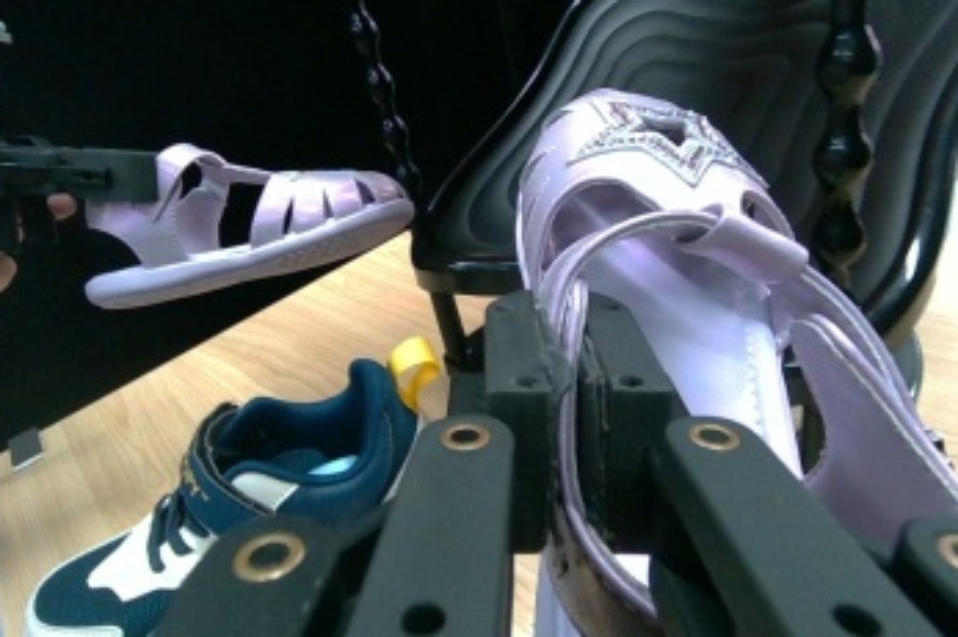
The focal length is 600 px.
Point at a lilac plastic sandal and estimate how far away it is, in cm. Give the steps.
Pixel: (329, 213)
Opposite edges: (113, 236), (382, 175)
Apparent span = sqrt((382 - 113)**2 + (236 - 175)**2) = 276 px
Real span ~ 13.9 cm
Distance from the camera = focal length * real span / apparent span = 600 * 13.9 / 276 = 30.2 cm
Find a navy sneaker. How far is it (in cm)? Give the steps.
Pixel: (117, 583)
Opposite edges: (29, 606), (400, 399)
Apparent span = sqrt((400 - 29)**2 + (606 - 399)**2) = 425 px
Real span ~ 19.4 cm
Distance from the camera = focal length * real span / apparent span = 600 * 19.4 / 425 = 27.4 cm
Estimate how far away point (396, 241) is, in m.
0.67
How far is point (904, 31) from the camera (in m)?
0.28
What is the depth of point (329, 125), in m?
1.23
